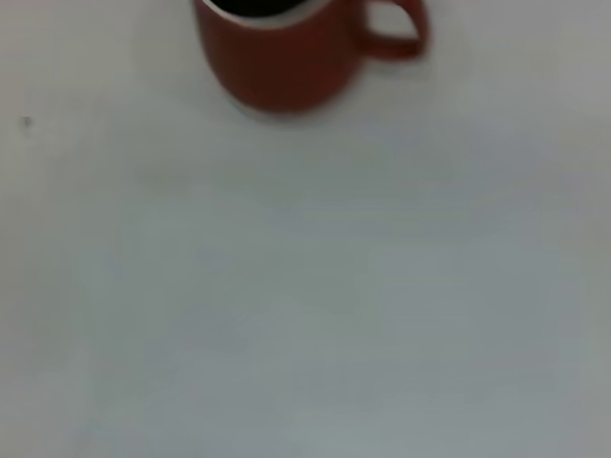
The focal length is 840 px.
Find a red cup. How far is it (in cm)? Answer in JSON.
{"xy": [283, 63], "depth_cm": 43.7}
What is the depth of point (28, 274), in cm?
47.4
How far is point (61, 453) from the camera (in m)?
0.448
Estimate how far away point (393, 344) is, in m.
0.445
